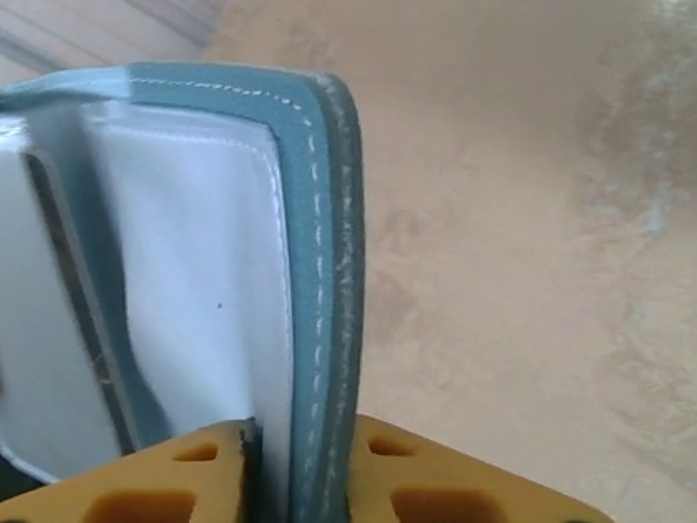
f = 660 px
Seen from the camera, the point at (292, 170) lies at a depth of seven centimetres.
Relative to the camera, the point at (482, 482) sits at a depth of seven centimetres.
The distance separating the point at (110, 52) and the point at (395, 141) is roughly forty-three centimetres.
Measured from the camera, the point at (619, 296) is thirty-one centimetres away.
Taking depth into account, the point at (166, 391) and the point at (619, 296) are twenty-five centimetres apart.
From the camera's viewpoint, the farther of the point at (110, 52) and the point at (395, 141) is the point at (110, 52).
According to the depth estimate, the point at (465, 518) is seven centimetres from the camera.
